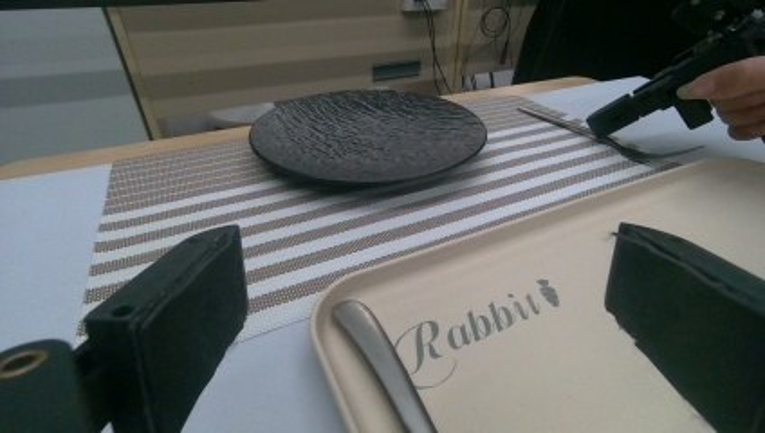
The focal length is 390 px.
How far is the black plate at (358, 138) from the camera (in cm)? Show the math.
True size ≈ 19.9 cm
Opposite edges: (249, 137), (486, 137)
Size in the image = 486 − 249 = 237 px
Depth = focal length × true size / size in the image = 390 × 19.9 / 237 = 32.7 cm
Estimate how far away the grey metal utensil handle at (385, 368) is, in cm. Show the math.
True size ≈ 1.3 cm
Opposite edges: (376, 375), (400, 359)
Size in the image = √((400 − 376)² + (375 − 359)²) = 29 px
Depth = focal length × true size / size in the image = 390 × 1.3 / 29 = 17.5 cm
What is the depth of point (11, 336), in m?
0.186
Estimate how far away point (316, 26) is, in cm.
134.0
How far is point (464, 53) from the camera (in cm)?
163.1
